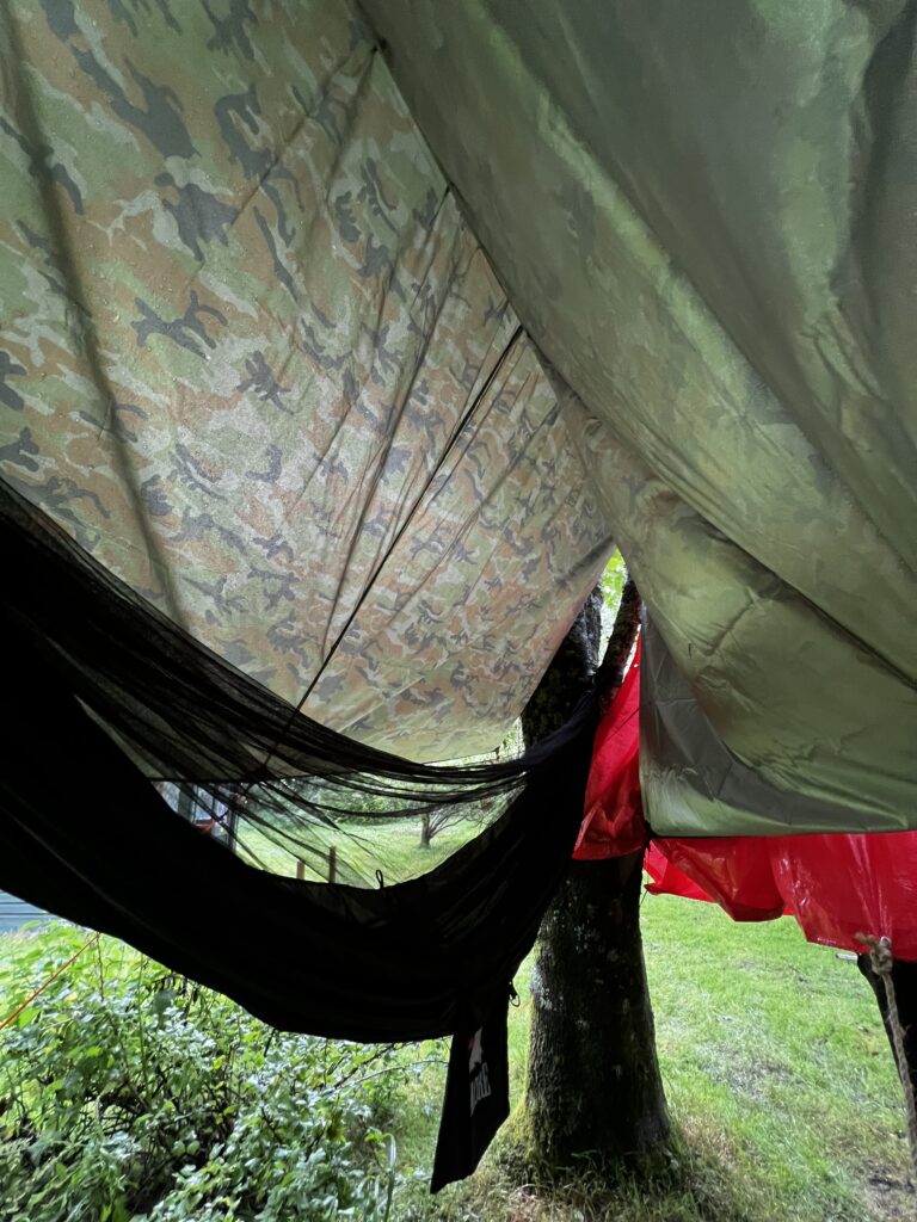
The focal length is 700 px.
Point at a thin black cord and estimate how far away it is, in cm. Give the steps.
Position in the image: (398, 539)
Edges: (251, 784), (518, 326)
Apparent span = √((518 - 251)² + (784 - 326)²) = 530 px
Actual span ≈ 70.0 cm
Distance from the camera = focal length · actual span / apparent span = 700 · 70.0 / 530 = 92.5 cm
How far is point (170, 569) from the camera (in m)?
0.79
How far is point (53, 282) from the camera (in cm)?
64.5
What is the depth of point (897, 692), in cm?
69.6
